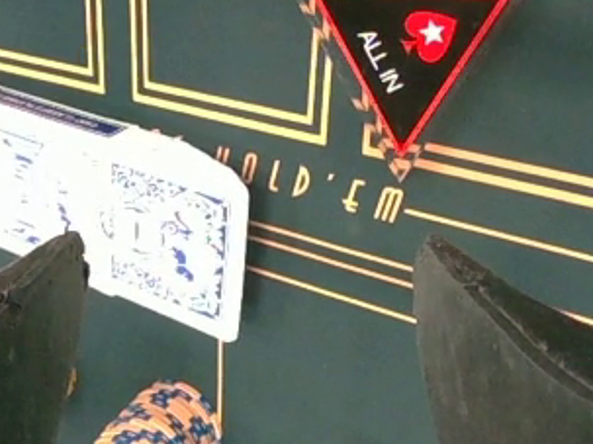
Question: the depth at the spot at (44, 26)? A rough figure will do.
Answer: The depth is 29 cm.

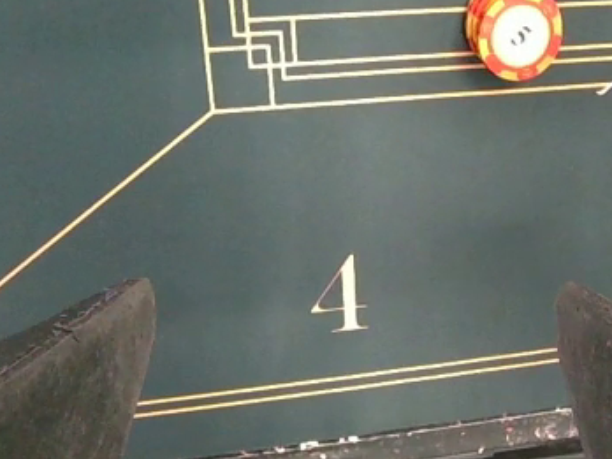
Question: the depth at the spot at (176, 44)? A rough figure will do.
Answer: The depth is 31 cm.

